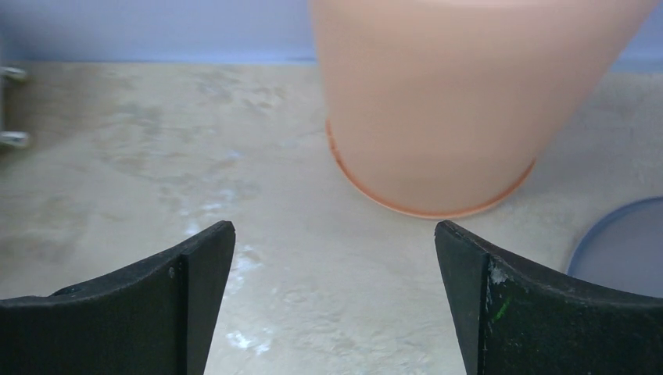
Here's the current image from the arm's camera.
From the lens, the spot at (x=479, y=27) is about 15.1 cm away.
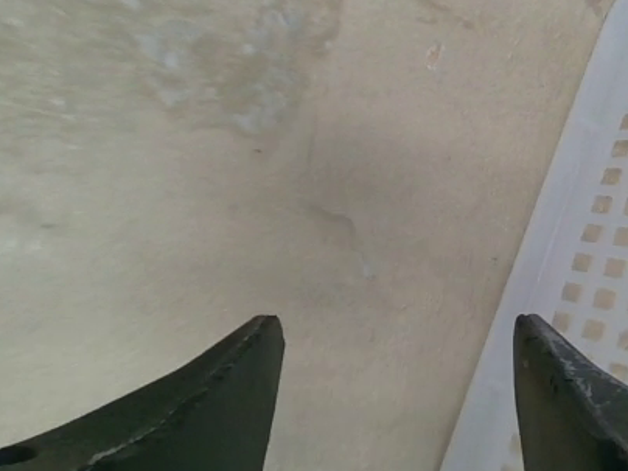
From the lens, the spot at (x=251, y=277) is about 20.9 cm away.
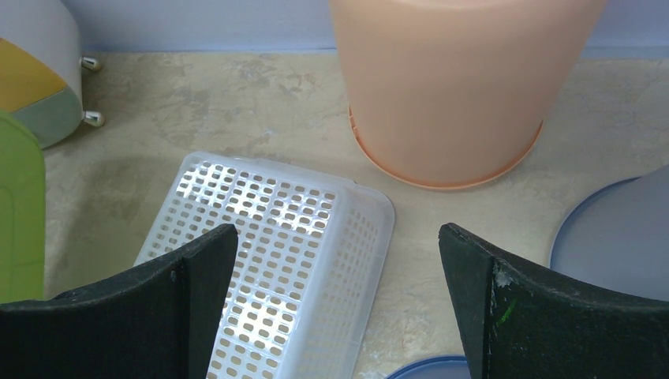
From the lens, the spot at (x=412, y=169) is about 37.9 cm away.
